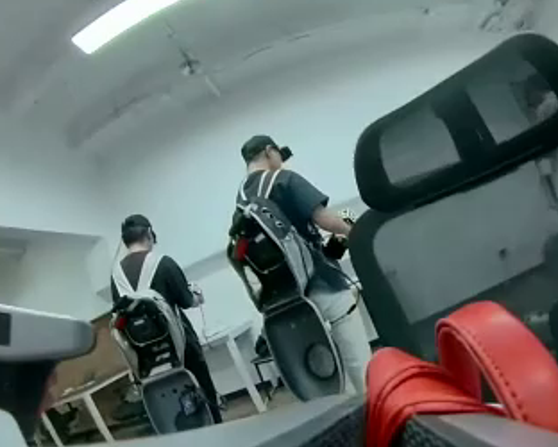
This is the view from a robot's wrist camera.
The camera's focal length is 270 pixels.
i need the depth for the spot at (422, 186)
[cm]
36.6 cm
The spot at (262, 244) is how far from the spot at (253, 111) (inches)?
89.3 in
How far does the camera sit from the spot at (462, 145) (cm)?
32.0 cm
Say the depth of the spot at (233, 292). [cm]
283.7 cm
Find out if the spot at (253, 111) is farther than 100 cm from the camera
yes
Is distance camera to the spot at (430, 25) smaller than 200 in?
yes
